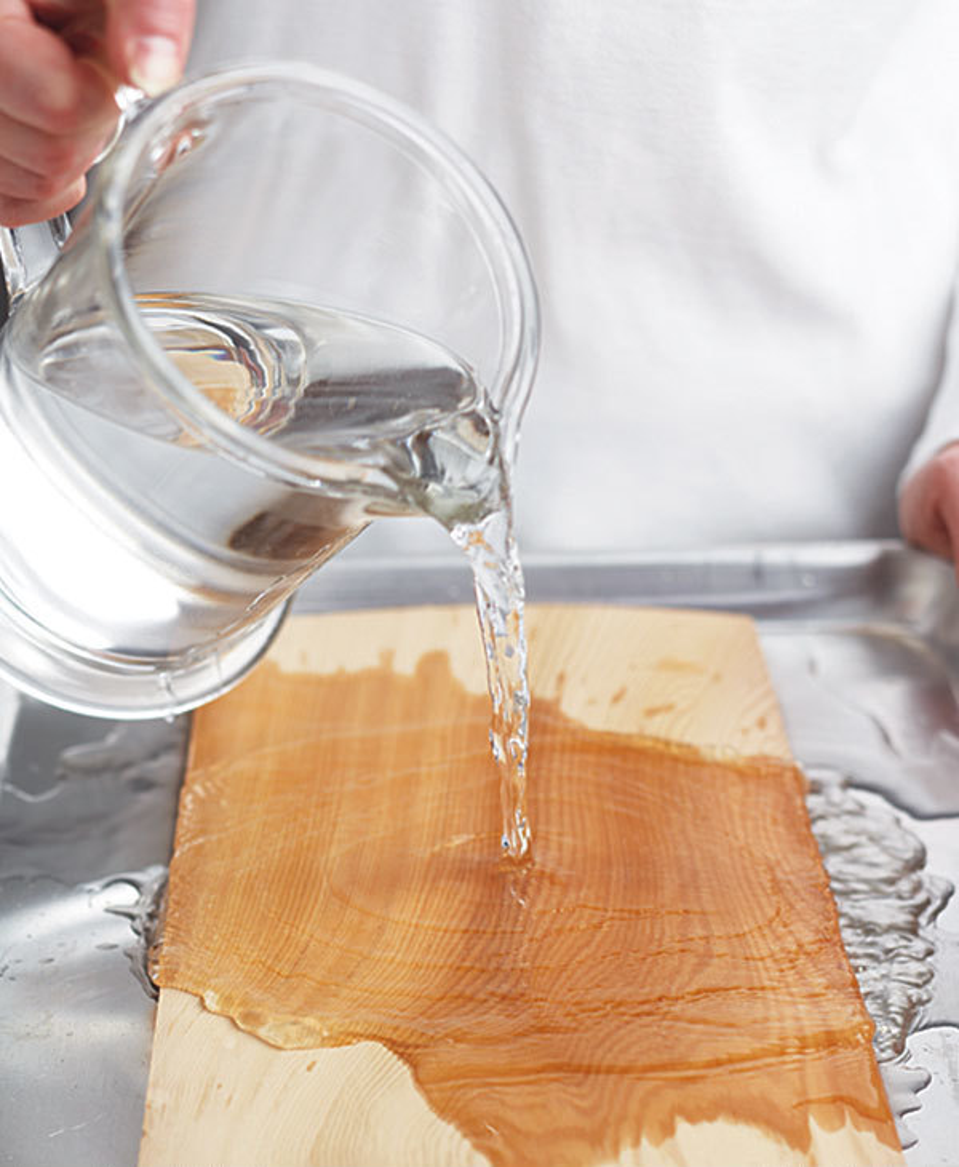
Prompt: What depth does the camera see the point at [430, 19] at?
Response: roughly 0.694 m

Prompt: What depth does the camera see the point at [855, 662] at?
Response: roughly 0.735 m

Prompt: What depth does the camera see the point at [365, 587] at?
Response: roughly 0.764 m

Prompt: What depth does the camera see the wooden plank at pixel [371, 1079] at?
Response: roughly 0.555 m

